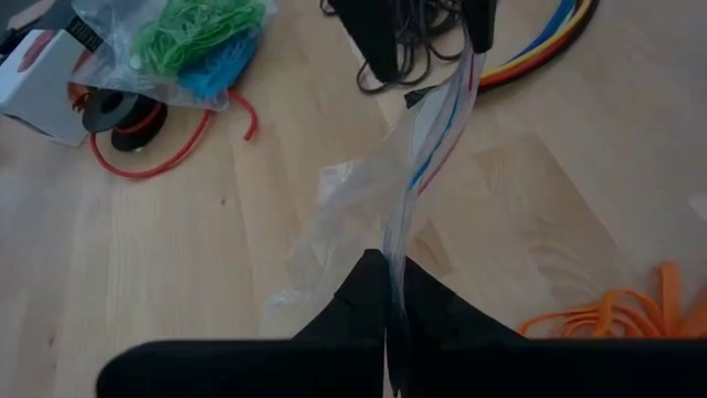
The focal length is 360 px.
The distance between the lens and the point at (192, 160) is 318 mm.
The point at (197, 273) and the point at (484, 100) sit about 245 mm from each other.
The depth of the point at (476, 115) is 250 mm.
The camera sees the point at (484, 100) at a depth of 254 mm.
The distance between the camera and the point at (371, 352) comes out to 36 mm.
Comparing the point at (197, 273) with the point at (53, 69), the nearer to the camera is the point at (197, 273).
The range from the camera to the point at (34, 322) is 294 mm.
